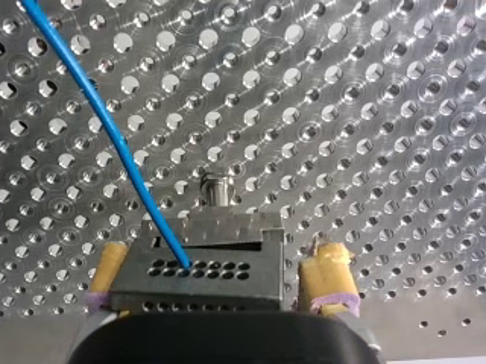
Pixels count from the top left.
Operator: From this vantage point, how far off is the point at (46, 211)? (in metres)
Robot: 0.26 m
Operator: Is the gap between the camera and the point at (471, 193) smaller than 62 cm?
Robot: yes
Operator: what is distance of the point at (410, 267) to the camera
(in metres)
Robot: 0.29 m
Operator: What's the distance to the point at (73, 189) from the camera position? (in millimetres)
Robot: 249 mm
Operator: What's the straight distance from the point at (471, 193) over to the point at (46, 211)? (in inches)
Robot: 10 in
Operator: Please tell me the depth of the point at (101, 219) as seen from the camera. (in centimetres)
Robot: 26 cm
